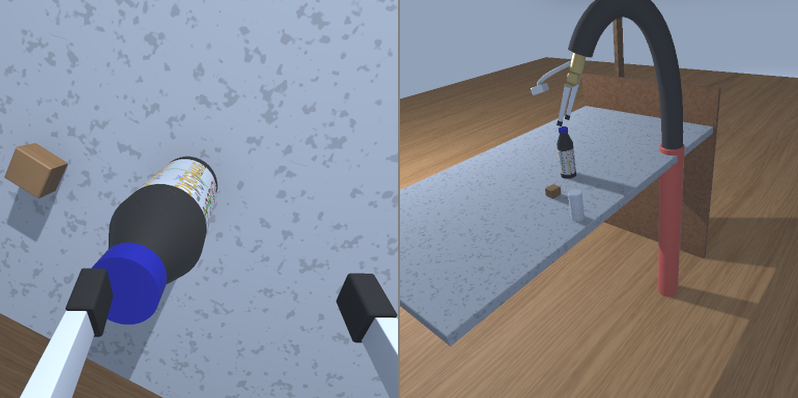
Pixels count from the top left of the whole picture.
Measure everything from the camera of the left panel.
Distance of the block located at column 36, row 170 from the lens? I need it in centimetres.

Roughly 26 centimetres.

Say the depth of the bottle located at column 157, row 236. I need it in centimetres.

Roughly 14 centimetres.

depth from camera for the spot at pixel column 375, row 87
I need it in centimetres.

Roughly 24 centimetres.

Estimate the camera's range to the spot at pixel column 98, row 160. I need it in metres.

Roughly 0.28 metres.

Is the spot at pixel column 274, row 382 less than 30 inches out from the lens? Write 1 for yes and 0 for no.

1

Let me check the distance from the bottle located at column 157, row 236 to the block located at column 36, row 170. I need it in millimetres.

Roughly 177 millimetres.

